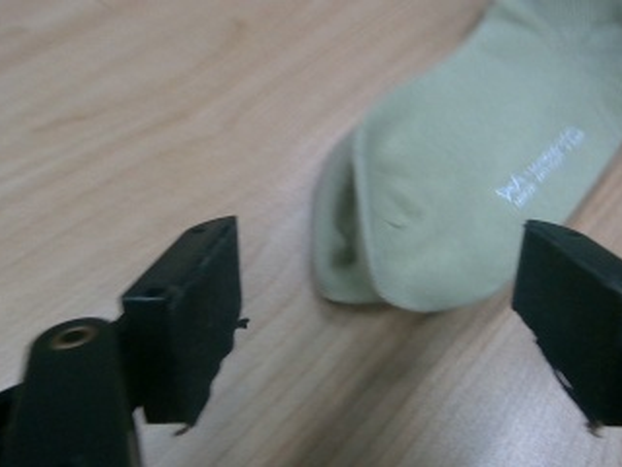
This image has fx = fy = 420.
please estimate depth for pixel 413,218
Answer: 14.3 centimetres
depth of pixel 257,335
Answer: 13.1 centimetres
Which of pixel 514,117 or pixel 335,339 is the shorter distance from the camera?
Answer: pixel 335,339
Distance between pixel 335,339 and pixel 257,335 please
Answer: 2.4 centimetres
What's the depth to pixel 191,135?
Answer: 16.9 centimetres
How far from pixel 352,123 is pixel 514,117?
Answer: 7.0 centimetres
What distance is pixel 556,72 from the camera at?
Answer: 18.9 centimetres
